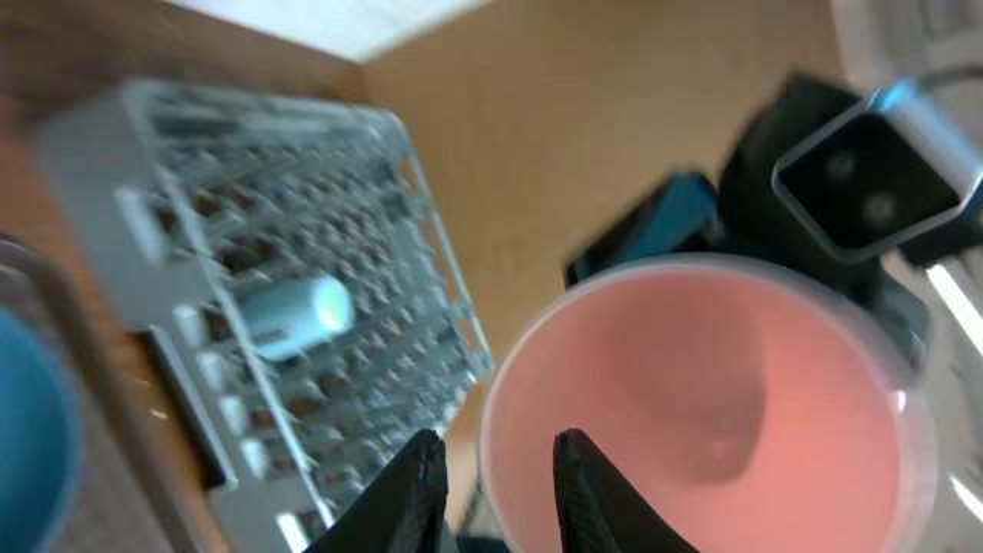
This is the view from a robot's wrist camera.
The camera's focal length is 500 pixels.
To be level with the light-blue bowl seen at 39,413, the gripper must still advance 0.156 m.
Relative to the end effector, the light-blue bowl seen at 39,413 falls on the left.
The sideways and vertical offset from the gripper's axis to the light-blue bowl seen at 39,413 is 0.270 m left and 0.130 m down.
